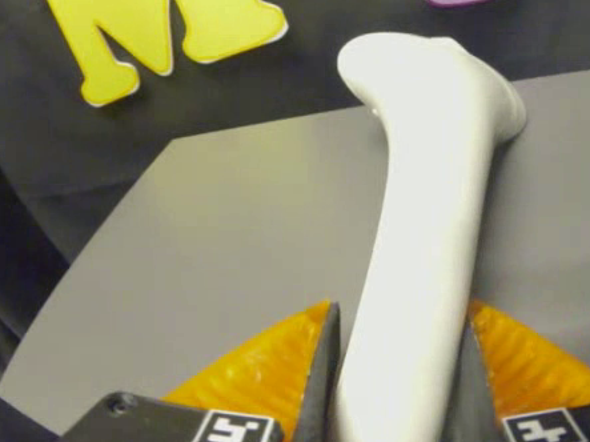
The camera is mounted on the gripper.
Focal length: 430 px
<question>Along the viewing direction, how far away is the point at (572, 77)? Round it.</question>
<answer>Approx. 21 cm</answer>
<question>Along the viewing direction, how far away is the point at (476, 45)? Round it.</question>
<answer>Approx. 47 cm</answer>
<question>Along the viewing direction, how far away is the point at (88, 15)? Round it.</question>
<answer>Approx. 49 cm</answer>
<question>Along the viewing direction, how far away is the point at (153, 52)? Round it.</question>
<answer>Approx. 53 cm</answer>
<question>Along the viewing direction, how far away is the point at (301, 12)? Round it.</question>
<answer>Approx. 47 cm</answer>
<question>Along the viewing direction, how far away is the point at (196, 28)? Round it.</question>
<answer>Approx. 50 cm</answer>
